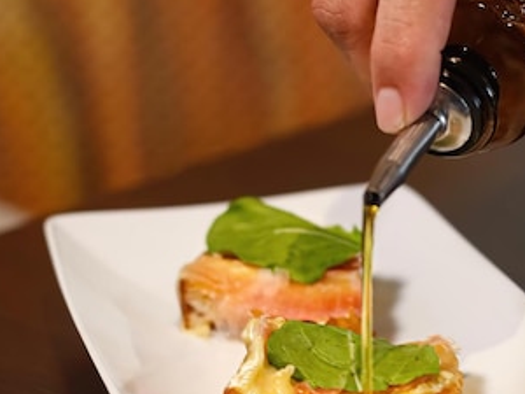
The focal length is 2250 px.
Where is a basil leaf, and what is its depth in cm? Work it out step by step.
Location: (345, 358)
Opposite edges: (268, 347), (440, 368)
Size in the image = √((440 - 268)² + (368 - 347)²) = 173 px
Real size ≈ 5.4 cm
Depth = focal length × real size / size in the image = 2250 × 5.4 / 173 = 70.2 cm
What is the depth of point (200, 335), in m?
0.77
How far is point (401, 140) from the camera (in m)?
0.68
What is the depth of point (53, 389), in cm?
73.5
